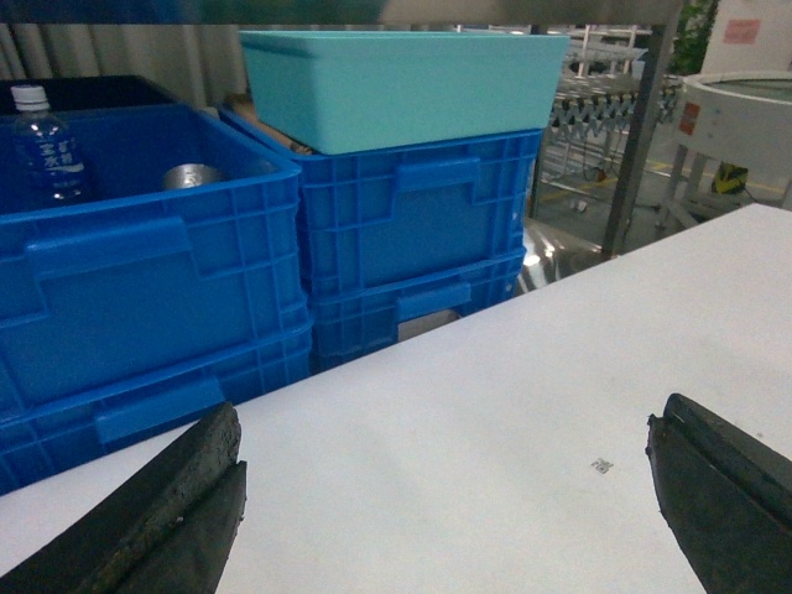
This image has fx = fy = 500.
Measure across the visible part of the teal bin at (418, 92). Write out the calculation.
Physical size ≈ 35.4 cm
Endpoints: (251, 92), (553, 92)
Size in pixels = 553 − 251 = 302 px
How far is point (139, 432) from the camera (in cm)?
45.0
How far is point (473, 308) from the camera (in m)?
0.675
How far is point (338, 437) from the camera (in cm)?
44.5
